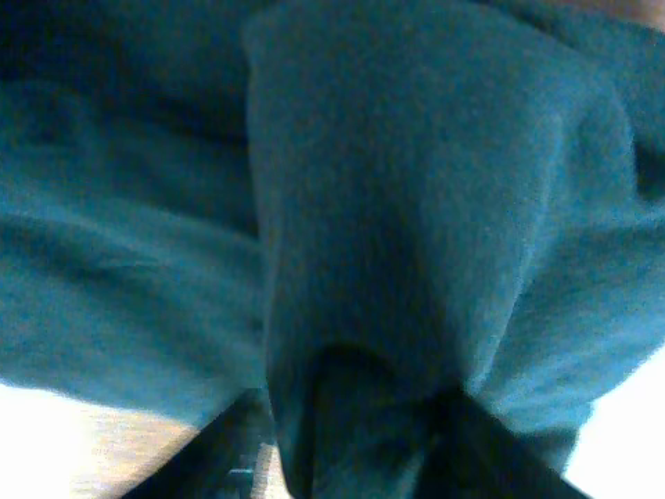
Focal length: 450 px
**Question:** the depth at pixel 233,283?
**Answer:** 16.2cm

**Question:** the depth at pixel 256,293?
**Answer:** 16.3cm

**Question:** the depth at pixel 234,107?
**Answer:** 14.0cm

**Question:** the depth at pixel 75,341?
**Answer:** 16.7cm

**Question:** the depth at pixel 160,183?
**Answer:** 14.6cm

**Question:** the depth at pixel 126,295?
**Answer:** 16.3cm

